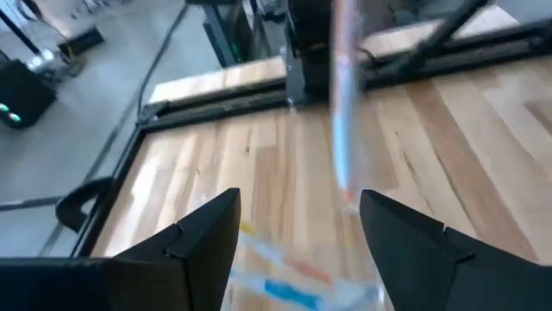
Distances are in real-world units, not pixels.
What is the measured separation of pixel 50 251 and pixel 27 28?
357.6 cm

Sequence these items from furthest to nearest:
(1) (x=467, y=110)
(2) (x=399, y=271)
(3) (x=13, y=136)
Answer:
(3) (x=13, y=136), (1) (x=467, y=110), (2) (x=399, y=271)

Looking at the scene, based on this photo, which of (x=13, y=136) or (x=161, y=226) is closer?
(x=161, y=226)

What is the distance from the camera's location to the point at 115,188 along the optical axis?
47.1 centimetres

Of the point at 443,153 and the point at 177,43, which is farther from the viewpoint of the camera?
the point at 177,43

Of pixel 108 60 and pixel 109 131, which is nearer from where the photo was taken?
pixel 109 131

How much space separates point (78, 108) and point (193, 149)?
116.61 inches

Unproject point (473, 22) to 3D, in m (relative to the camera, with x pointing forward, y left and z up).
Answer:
(0.511, -0.361, 0.249)

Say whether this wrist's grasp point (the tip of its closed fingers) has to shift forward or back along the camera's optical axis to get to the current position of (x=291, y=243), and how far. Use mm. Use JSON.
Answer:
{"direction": "forward", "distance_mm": 230}

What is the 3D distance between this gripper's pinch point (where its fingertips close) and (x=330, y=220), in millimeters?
248

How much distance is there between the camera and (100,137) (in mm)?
2310

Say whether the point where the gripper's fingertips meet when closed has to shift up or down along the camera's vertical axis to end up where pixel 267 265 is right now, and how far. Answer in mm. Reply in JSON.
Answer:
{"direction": "down", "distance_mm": 107}

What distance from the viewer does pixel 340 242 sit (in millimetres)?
323

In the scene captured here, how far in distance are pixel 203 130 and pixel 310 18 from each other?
0.275 meters

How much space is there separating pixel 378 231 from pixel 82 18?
5.833 metres

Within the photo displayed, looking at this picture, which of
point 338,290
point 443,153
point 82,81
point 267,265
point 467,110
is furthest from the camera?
point 82,81

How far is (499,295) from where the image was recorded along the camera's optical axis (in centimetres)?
4.9

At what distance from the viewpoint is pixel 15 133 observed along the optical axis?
2764 mm

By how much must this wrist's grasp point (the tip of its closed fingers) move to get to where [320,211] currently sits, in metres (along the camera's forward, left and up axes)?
(0.247, -0.044, -0.049)

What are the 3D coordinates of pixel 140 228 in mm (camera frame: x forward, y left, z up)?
(415, 206, -105)

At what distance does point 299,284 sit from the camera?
305 millimetres

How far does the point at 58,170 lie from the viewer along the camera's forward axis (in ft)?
7.059

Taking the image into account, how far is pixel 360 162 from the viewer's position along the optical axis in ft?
1.279

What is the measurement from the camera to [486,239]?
0.284m

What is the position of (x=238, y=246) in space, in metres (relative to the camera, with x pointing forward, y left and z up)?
(0.354, 0.050, -0.112)

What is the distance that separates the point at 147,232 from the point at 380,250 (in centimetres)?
39.4

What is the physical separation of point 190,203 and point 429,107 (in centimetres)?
39.0
